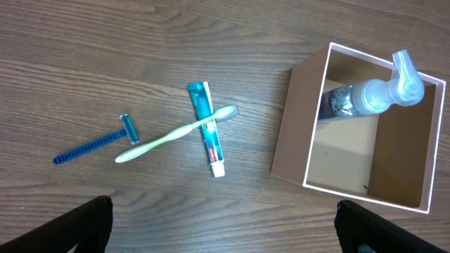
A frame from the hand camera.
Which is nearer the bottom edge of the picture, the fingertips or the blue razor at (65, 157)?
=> the fingertips
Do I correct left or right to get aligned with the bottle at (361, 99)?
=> right
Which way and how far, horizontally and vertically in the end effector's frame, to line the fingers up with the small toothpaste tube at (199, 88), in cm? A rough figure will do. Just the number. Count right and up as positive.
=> (-4, -3)
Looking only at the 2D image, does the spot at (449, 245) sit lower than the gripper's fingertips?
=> yes
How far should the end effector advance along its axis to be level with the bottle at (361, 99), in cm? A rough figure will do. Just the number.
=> 18
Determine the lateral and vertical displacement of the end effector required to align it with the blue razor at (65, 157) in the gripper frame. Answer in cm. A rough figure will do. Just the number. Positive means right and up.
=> (-22, -10)
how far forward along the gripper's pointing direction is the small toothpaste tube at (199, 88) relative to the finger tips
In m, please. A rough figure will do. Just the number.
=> 0.27
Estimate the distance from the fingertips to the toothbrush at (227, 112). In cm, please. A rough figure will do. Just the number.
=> 25
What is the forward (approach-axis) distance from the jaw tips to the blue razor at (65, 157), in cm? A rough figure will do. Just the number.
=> 19
